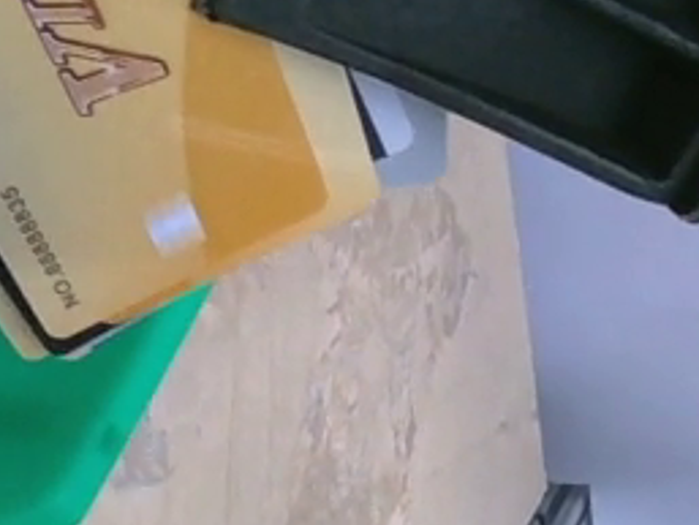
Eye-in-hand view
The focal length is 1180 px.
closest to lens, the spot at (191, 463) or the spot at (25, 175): The spot at (25, 175).
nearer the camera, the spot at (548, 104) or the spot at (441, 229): The spot at (548, 104).
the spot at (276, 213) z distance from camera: 0.197 metres.
